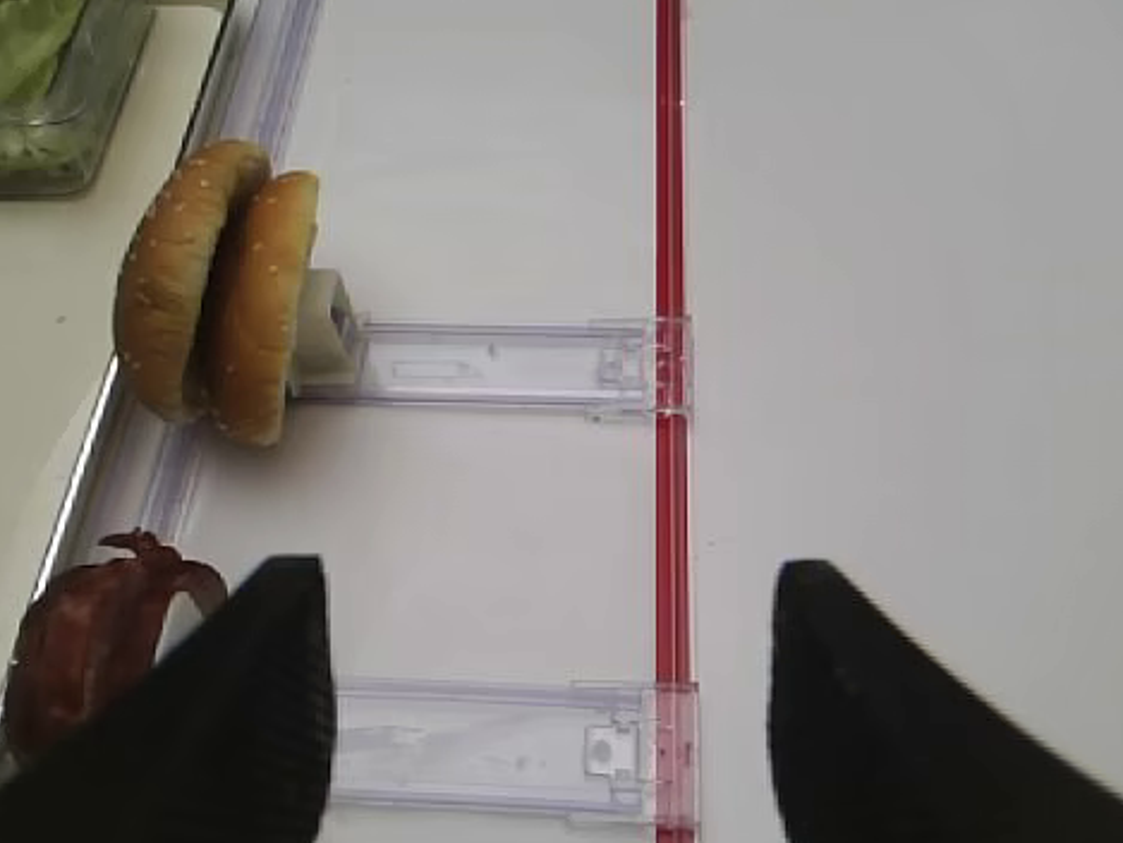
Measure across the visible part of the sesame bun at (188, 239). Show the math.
Physical size ≈ 8.1 cm
Edge pixels: (144, 403), (215, 145)
Size in pixels = √((215 - 144)² + (403 - 145)²) = 268 px
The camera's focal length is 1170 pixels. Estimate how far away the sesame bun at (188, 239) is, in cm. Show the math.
Distance = focal length × physical size / size in pixels = 1170 × 8.1 / 268 = 35.4 cm
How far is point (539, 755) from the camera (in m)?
0.330
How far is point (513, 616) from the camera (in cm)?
35.5
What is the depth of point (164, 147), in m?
0.477
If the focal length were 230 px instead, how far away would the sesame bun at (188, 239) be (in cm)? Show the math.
Distance = focal length × physical size / size in pixels = 230 × 8.1 / 268 = 7.0 cm
